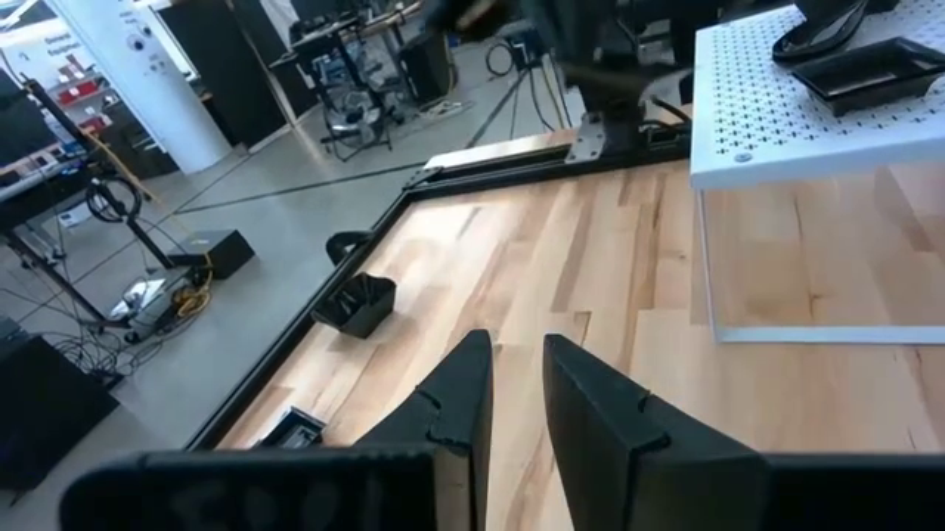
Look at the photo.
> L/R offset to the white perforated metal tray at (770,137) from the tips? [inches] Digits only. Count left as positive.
-6.9
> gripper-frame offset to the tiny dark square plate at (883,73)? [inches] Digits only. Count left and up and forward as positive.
-9.2, 2.7, 8.3
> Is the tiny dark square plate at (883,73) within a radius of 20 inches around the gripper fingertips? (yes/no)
Yes.
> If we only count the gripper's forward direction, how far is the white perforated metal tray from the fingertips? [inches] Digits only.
8.5
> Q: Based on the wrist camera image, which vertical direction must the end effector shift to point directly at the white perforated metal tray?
up
